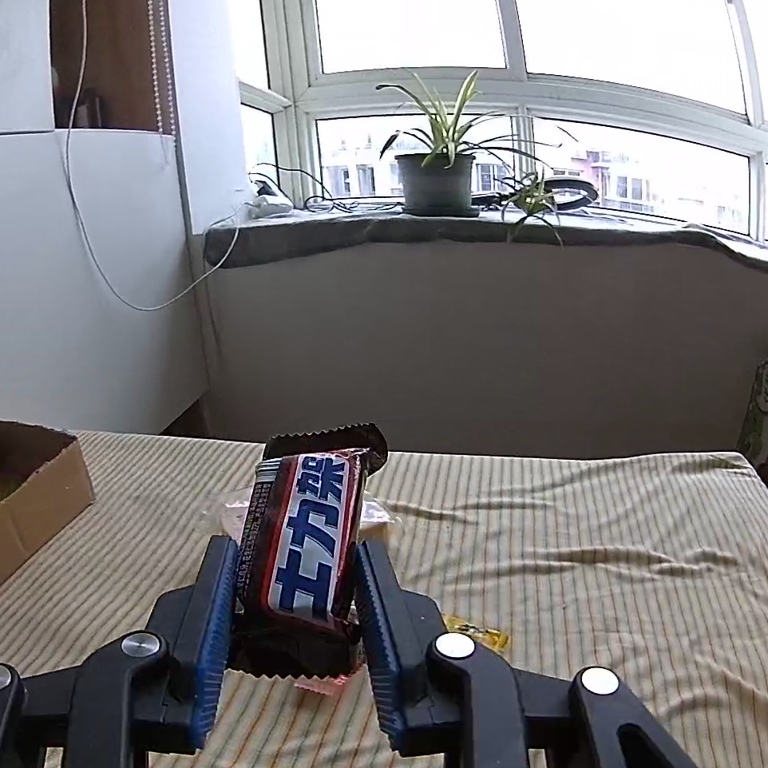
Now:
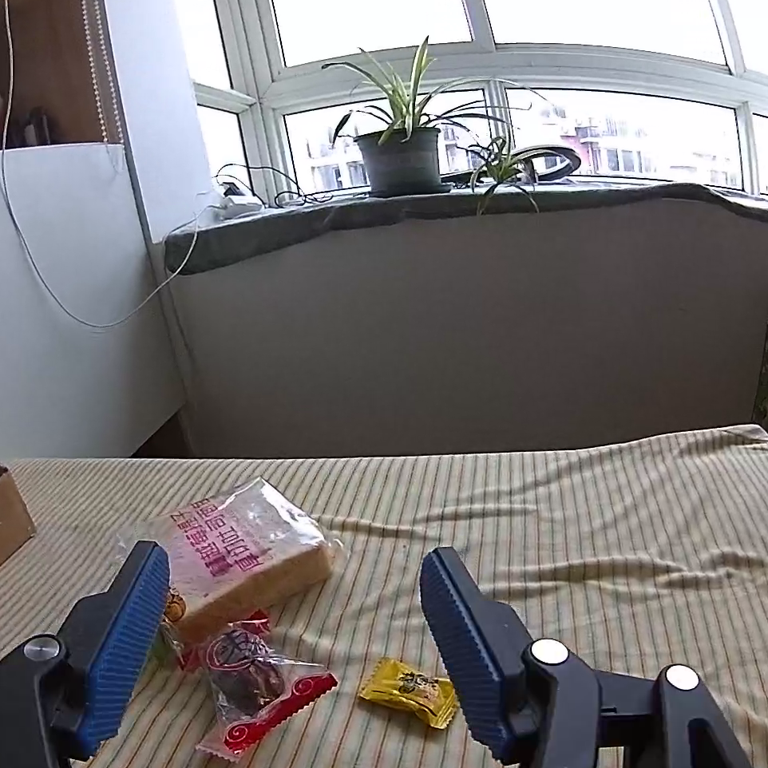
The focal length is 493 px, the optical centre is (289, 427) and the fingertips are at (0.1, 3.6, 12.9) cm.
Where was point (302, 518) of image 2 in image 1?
[368, 498]
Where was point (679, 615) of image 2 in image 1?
[669, 595]
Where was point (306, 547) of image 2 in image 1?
[375, 522]
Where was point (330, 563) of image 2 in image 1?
[389, 537]
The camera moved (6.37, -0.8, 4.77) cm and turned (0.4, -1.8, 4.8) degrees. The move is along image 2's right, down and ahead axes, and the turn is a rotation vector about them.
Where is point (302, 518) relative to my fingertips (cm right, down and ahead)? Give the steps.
Match in image 1: (368, 498)
Lens distortion: small
With the camera's turn undone = (368, 498) rotated by (-0.4, 1.8, -4.8) degrees = (390, 494)
Disparity in x = 390 - 302 = 88 px
Pixels from centre = 390 - 289 = 101 px
Depth = (focal length * move right - pixels from centre * move ahead) / disparity = (493 * 6.37 - 101 * 4.77) / 88 = (3140.41 - 481.77) / 88 = 2658.64 / 88 = 30.2 cm
Right of the camera = (x - centre x) * depth / focal length = (302 - 289) * 30.2 / 493 = 0.8 cm
Down from the camera = (y - centre y) * depth / focal length = (518 - 427) * 30.2 / 493 = 5.6 cm
From the fingertips = (right, down, depth) - fingertips = (0.8, 5.6, 30.2) - (0.1, 3.6, 12.9) = (0.7, 2.0, 17.3) cm
Would closing now pinch that exact spot? no
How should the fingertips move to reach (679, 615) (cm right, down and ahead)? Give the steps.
Match in image 1: (669, 595)
Lens distortion: too large to triangulate
Depth: about 18.9 cm
Right of the camera: about 21.1 cm
Down from the camera: about 10.2 cm
From the fingertips = (right, down, depth) - fingertips = (21.1, 10.2, 18.9) - (0.1, 3.6, 12.9) = (21.0, 6.6, 6.0) cm
Would closing now pinch that exact spot? no
